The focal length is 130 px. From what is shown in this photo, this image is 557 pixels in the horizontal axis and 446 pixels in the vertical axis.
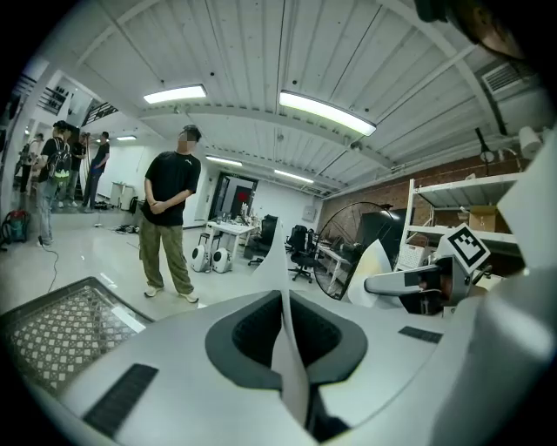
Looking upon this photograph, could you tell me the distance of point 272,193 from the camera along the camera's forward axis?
15.246 feet

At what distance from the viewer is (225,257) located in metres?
2.07

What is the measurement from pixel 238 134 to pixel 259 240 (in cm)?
255.4

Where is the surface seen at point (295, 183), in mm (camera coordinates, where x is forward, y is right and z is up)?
(4545, 514, 1478)

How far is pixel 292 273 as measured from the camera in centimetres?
289.0

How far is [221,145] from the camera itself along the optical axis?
3.34 meters

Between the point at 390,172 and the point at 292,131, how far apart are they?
2.04 m

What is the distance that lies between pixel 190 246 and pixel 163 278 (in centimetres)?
150.5

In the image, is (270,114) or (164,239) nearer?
(164,239)

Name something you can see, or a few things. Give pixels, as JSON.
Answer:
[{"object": "tablecloth", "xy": [292, 367]}]

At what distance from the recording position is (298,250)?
9.393 ft

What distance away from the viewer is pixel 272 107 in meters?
1.70

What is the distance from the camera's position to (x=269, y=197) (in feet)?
15.26

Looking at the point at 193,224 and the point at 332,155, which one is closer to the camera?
the point at 332,155

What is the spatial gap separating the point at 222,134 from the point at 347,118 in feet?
9.46

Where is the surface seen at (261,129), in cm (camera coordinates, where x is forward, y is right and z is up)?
(233.5, -39.8, 195.7)

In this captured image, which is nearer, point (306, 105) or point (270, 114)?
point (306, 105)

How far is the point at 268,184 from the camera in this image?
4.63m
